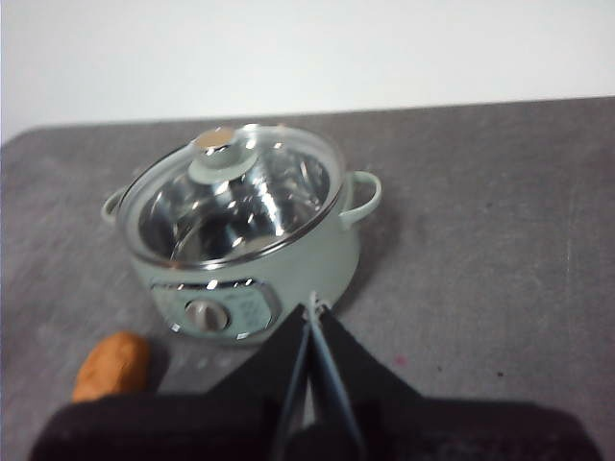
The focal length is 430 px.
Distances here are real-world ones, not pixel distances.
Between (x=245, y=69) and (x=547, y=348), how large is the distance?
67.3cm

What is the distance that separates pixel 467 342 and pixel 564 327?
0.092 meters

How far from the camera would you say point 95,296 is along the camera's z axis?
0.555m

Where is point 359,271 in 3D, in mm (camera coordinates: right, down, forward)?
(53, 50, 511)

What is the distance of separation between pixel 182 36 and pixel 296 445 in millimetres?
841

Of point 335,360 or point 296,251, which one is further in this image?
point 296,251

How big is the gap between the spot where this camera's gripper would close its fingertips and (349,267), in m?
0.324

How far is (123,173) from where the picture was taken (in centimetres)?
77.5

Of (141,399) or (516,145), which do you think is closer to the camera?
(141,399)

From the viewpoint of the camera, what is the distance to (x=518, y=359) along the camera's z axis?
1.306ft

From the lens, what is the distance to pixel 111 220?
46.5 cm

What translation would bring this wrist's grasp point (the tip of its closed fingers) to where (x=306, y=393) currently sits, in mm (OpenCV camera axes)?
(-2, 17, -19)

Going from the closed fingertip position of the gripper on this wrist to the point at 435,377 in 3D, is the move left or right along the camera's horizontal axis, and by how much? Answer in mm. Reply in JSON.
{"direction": "right", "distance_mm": 111}

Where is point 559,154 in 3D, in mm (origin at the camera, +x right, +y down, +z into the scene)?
(340, -105, 606)

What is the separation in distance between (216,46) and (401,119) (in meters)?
0.361

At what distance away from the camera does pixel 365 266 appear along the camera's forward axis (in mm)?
514

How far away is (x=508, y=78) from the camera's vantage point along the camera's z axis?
0.720 m

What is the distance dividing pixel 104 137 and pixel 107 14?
23.6cm

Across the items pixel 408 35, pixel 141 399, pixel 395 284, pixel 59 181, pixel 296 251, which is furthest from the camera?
pixel 59 181

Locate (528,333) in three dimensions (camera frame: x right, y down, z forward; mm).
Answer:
(204, 100, 416)

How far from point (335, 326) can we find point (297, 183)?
416mm

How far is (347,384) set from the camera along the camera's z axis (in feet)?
0.273

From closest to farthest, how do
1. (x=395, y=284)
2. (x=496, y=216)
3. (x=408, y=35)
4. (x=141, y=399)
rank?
(x=141, y=399) → (x=395, y=284) → (x=496, y=216) → (x=408, y=35)

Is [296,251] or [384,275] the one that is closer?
[296,251]

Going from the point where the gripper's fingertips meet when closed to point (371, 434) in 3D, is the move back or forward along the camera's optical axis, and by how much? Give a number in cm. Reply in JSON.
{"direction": "back", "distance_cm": 7.0}

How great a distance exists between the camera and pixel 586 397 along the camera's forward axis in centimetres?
36.5

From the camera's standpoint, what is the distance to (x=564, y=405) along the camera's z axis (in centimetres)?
36.2
